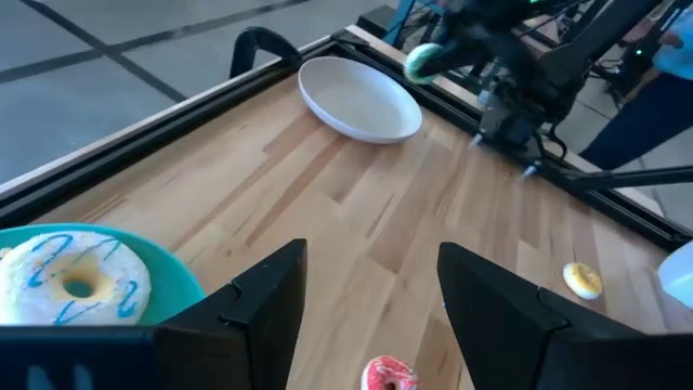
After mirroring the image horizontally, which of the two has the smaller x coordinate, the small red-pink donut at column 388, row 374 or the white frosted donut at column 73, row 274?
[A] the white frosted donut [B] the small red-pink donut
[B] the small red-pink donut
For the white frosted donut at column 73, row 274 to come early in a sideways sweep across the picture, which side should the sweep start on, right or left?
[A] left [B] right
[A] left
Suppose the picture is drawn on a screen starting at its bottom row. Which shows up first, the white frosted donut at column 73, row 274 or the small red-pink donut at column 388, row 374?
[A] the small red-pink donut [B] the white frosted donut
[A] the small red-pink donut
